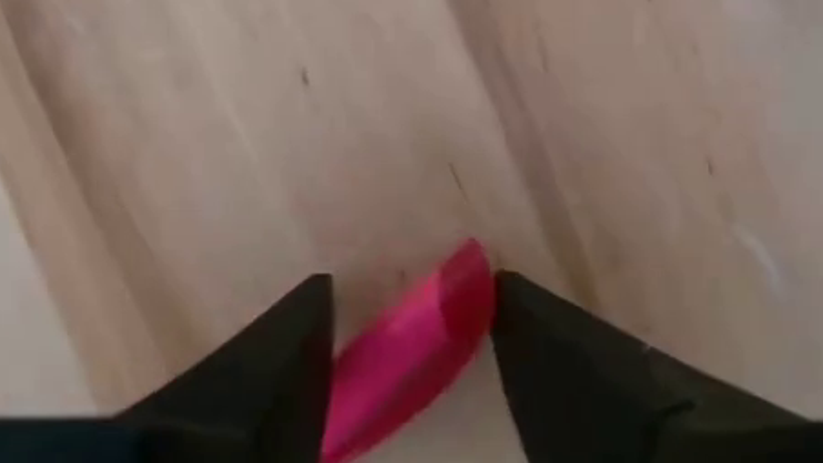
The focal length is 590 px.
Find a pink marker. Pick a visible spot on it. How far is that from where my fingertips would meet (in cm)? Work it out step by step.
Where the fingertips would meet: pixel (418, 305), depth ≈ 11.0 cm
Pink marker: pixel (403, 360), depth ≈ 10.0 cm
Ahead = object depth - fingertip depth = 10.0 - 11.0 = -1.0 cm
Right of the fingertips ≈ -0.3 cm
Down from the fingertips ≈ 0.8 cm
Distance = √(ahead² + right² + down²) = √((-1.0)² + (-0.3)² + 0.8²) = 1.3 cm
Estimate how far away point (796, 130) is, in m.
0.099
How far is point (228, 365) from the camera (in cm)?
7.1
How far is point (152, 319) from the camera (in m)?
0.109
